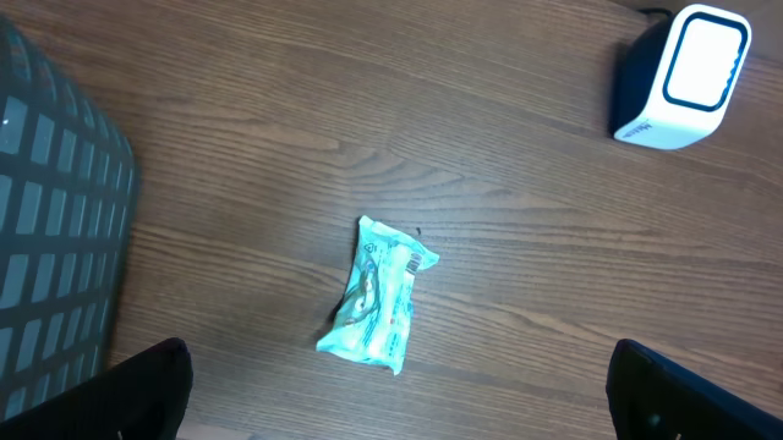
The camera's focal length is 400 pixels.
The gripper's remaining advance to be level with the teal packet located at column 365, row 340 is 195mm.
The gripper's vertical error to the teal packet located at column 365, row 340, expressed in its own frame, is 174mm down.
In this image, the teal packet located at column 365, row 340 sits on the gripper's left.
